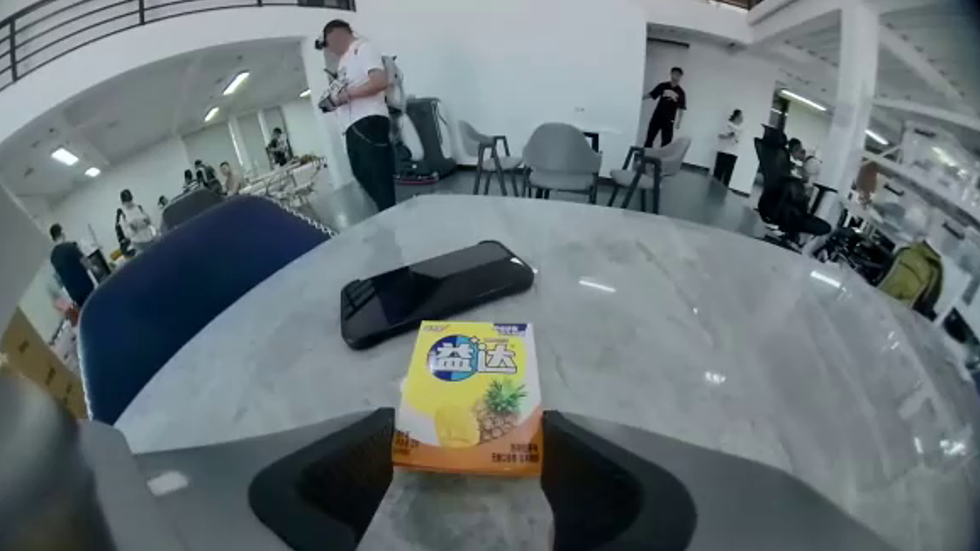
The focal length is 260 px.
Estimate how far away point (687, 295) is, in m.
0.179
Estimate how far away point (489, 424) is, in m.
0.087
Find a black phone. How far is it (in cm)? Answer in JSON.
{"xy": [438, 290], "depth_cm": 19.5}
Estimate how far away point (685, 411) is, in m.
0.109
